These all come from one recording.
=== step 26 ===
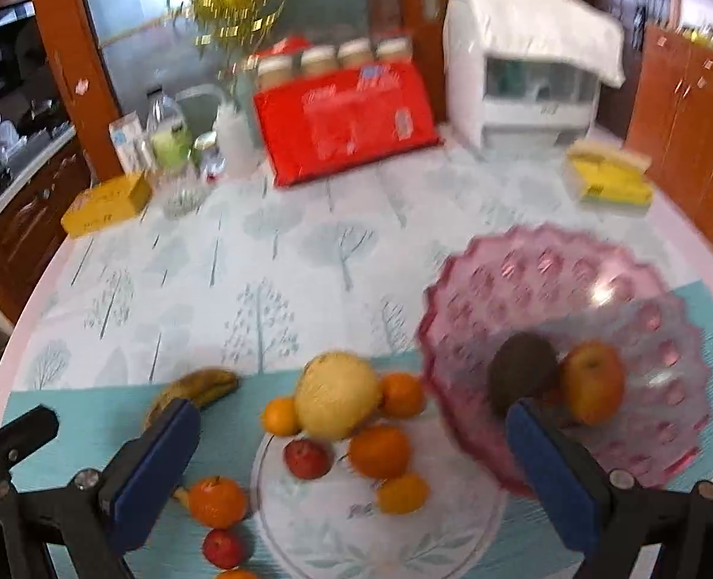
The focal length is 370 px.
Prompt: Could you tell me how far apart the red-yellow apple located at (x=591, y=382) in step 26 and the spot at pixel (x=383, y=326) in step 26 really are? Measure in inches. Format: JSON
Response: {"result_in": 8.1}

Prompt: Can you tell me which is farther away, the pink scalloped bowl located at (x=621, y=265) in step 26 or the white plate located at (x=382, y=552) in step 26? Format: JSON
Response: {"result": "pink scalloped bowl"}

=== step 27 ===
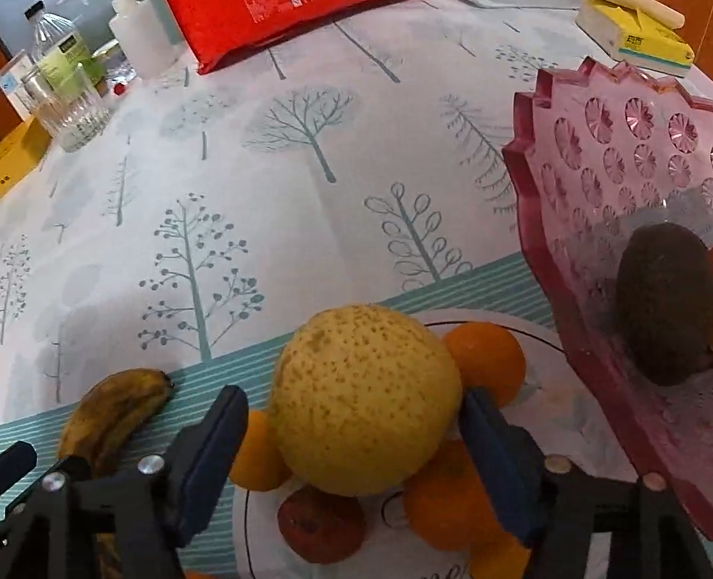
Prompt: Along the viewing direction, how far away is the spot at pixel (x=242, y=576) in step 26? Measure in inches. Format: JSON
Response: {"result_in": 7.4}

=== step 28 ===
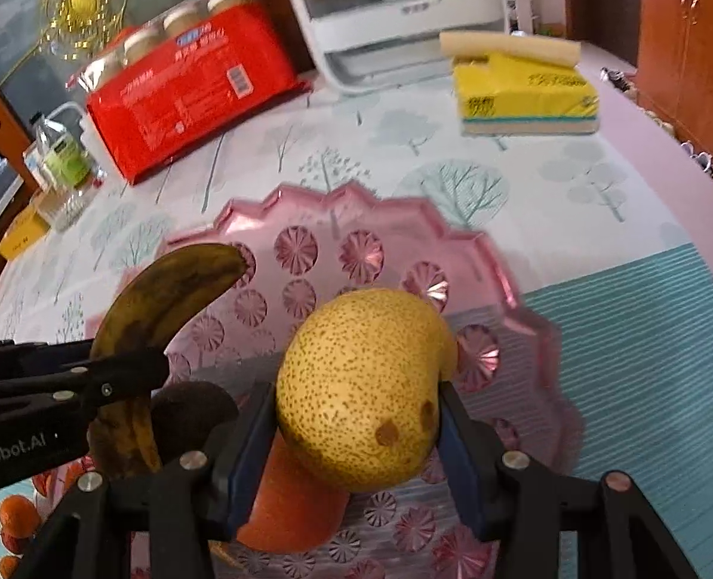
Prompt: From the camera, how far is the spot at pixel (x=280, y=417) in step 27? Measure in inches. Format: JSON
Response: {"result_in": 4.0}

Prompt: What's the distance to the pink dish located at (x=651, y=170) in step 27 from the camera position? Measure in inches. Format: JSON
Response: {"result_in": 7.0}

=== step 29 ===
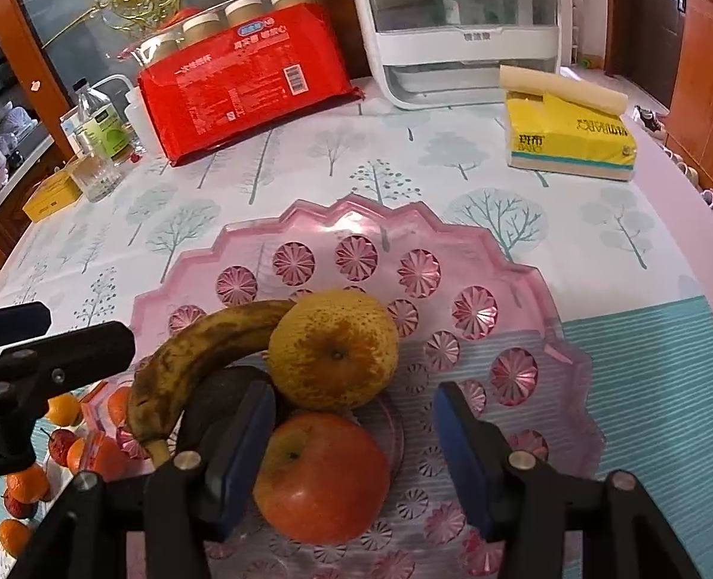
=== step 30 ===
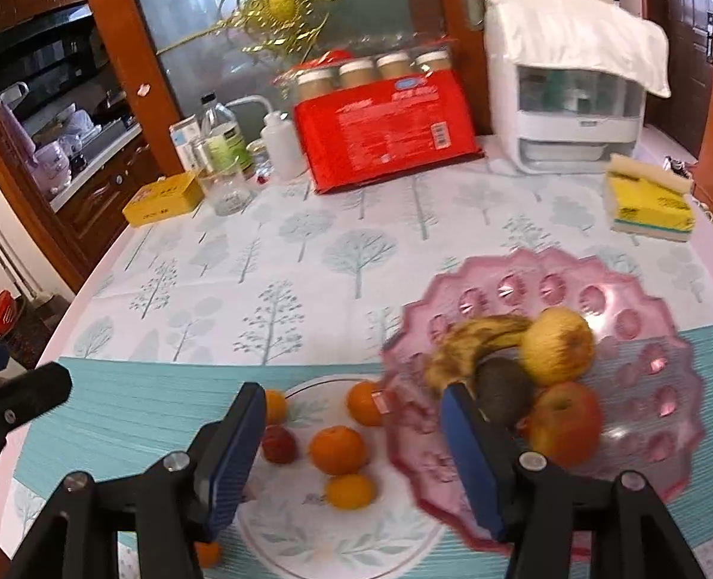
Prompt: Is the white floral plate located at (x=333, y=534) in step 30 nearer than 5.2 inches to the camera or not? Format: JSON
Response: {"result": false}

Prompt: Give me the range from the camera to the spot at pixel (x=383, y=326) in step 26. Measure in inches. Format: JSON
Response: {"result_in": 14.3}

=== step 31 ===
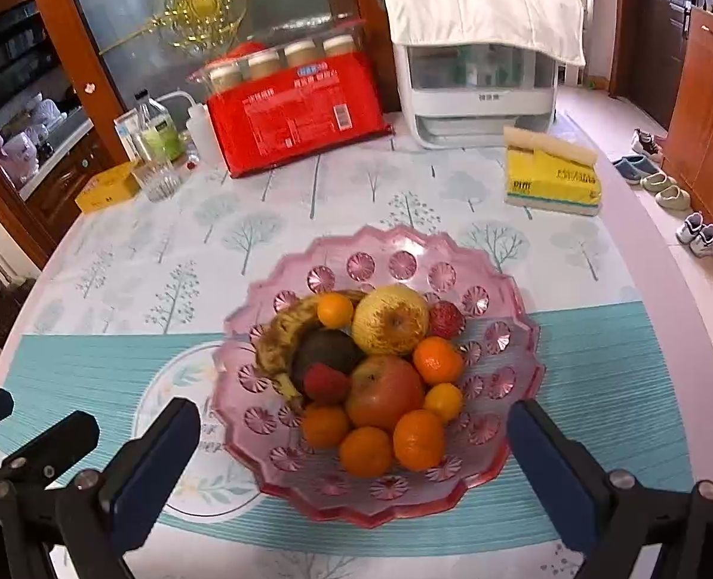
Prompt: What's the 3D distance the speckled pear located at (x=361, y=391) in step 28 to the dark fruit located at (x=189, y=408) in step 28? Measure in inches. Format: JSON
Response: {"result_in": 4.6}

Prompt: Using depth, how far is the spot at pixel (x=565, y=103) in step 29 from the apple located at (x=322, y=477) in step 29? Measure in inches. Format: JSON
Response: {"result_in": 14.8}

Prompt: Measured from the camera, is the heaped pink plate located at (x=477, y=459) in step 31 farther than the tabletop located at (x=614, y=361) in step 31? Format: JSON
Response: {"result": false}

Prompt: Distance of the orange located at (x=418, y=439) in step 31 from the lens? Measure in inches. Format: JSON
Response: {"result_in": 9.5}

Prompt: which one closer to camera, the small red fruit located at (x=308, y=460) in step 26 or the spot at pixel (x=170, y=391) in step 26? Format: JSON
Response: {"result": "small red fruit located at (x=308, y=460) in step 26"}

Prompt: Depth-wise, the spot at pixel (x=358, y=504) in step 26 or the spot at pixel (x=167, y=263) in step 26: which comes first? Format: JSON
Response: {"result": "spot at pixel (x=358, y=504) in step 26"}

